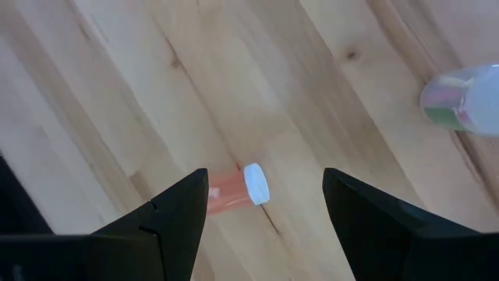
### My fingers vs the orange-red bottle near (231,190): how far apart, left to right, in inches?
left by 0.9 in

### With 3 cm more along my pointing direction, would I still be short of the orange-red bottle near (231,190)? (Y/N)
Y

